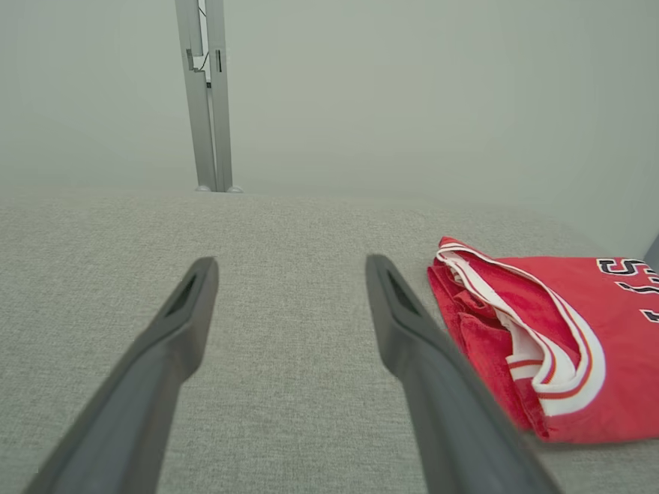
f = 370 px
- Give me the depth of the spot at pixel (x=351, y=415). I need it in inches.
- About 8.8in
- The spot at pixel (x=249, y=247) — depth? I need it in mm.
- About 347mm
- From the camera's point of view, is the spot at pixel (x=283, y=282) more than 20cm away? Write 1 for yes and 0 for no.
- 1
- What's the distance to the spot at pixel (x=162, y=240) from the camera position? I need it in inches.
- About 13.5in
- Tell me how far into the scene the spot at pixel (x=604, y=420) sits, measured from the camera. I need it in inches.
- About 8.7in
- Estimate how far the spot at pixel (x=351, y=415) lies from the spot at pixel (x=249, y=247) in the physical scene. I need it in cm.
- About 18.2cm
